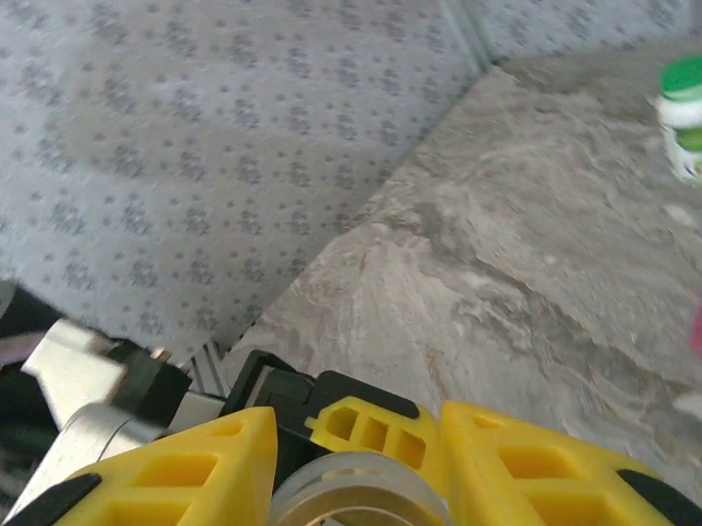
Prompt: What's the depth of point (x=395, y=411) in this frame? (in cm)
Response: Relative to the camera, point (x=395, y=411) sits at a depth of 15.1 centimetres.

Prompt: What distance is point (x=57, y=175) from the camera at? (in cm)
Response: Along the camera's viewing axis, point (x=57, y=175) is 57.4 centimetres out.

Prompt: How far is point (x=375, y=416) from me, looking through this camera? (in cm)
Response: Point (x=375, y=416) lies at roughly 15.0 centimetres from the camera.

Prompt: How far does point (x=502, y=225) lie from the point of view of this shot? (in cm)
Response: Point (x=502, y=225) appears at a camera distance of 50.6 centimetres.

